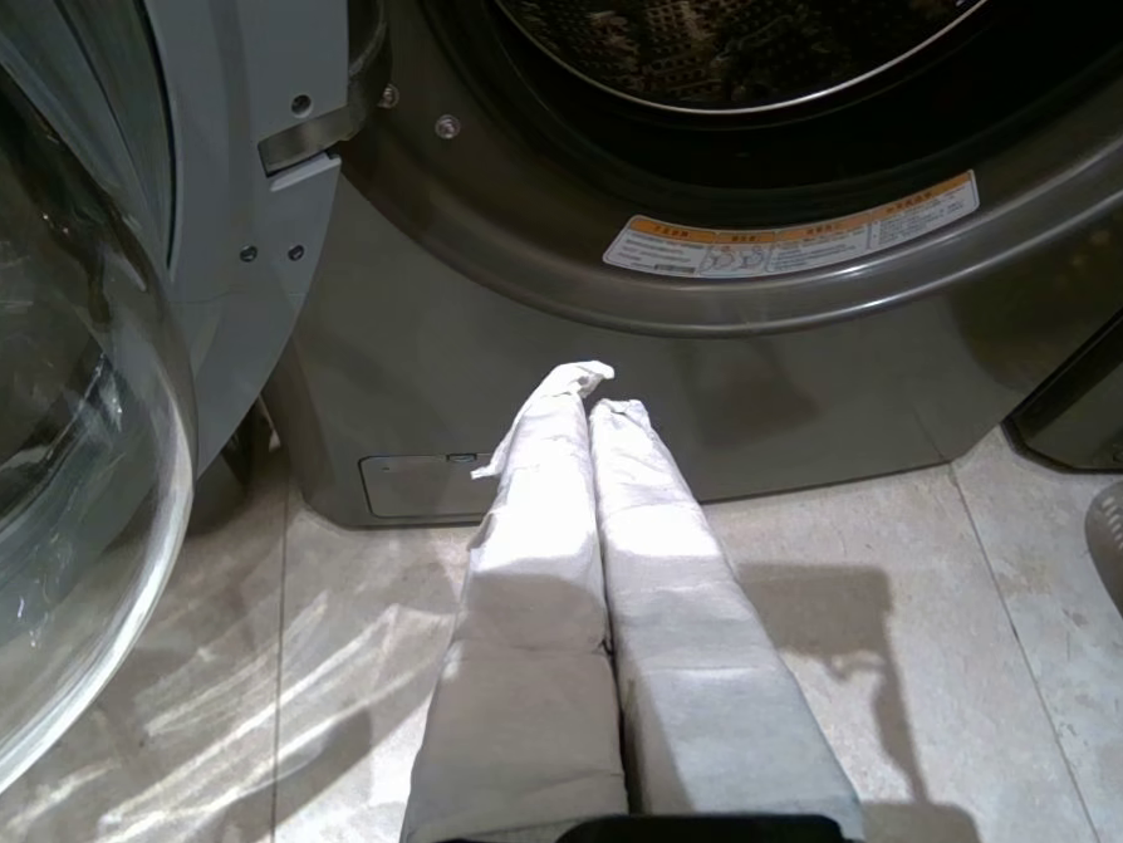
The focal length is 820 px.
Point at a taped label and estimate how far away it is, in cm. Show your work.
Position in the image: (668, 249)
Opposite edges: (603, 259), (978, 209)
Apparent size = sqrt((978 - 603)^2 + (259 - 209)^2) = 378 px
Actual size: about 24.4 cm
Distance from the camera = focal length * actual size / apparent size = 820 * 24.4 / 378 = 52.9 cm
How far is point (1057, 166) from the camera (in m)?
0.497
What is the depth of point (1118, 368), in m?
0.694
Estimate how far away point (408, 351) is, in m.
0.522
